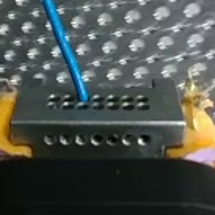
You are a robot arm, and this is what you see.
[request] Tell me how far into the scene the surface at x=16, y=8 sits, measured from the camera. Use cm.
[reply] 34.3 centimetres.
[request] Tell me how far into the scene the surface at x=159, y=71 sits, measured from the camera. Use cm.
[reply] 33.0 centimetres.
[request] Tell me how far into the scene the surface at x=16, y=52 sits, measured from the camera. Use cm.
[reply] 35.6 centimetres.
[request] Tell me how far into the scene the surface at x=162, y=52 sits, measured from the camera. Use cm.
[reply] 32.3 centimetres.
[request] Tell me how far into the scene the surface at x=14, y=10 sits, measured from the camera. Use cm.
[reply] 34.3 centimetres.
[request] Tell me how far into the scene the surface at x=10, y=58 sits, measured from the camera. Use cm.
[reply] 35.9 centimetres.
